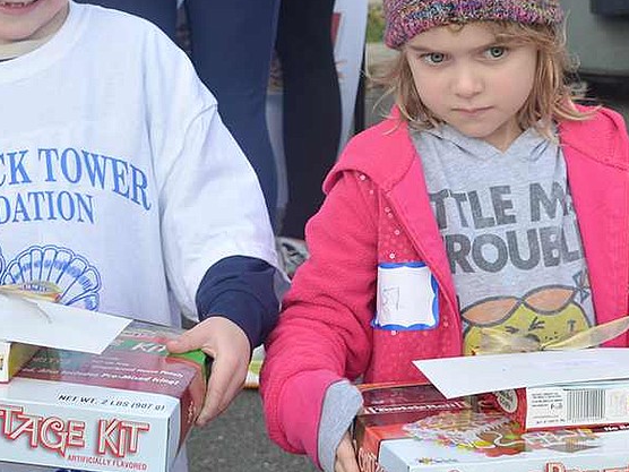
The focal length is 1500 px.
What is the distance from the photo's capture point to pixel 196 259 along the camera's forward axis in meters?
1.92

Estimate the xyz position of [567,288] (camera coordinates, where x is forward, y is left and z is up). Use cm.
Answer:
(198, -33, -7)

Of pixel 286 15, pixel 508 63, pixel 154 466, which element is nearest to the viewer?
pixel 154 466

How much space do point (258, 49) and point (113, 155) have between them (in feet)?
4.96

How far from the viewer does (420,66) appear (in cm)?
195

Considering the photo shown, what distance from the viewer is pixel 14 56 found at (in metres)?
1.92

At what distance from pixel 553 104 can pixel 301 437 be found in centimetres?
58

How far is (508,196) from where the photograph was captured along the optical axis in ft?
6.49

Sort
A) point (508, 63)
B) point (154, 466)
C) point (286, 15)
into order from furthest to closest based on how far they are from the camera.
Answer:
1. point (286, 15)
2. point (508, 63)
3. point (154, 466)

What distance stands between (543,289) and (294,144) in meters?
2.41

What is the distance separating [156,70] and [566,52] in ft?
1.87

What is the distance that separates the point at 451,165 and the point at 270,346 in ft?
1.13

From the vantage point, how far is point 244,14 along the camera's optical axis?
333 cm

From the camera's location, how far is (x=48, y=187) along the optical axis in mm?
1891

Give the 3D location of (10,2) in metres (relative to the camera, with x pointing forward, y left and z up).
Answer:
(1.86, 0.38, 0.29)

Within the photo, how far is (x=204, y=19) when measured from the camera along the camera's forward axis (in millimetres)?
3330

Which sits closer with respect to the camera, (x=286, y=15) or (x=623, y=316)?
(x=623, y=316)

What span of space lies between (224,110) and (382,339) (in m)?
1.55

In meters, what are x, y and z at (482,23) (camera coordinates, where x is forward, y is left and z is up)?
(1.90, -0.21, 0.27)

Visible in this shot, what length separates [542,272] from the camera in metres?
1.97

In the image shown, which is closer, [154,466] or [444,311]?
[154,466]

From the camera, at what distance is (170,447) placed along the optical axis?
155 centimetres
